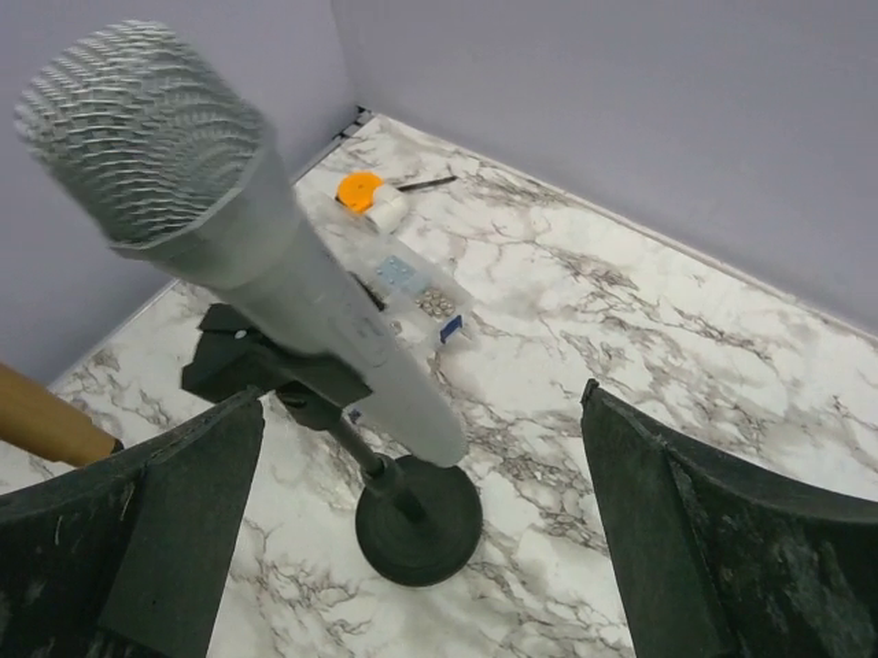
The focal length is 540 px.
Measured only along the gripper's pointing direction, how far away from the fingertips is the stand at <419, 507> in millimeters?
Approximately 95 mm.

Is the gripper currently to the right of the stand at <419, 507>, so that it must move left?
Yes.

What's the straight-line gap from fingertip to the mic in millimeters?
Approximately 97 mm.

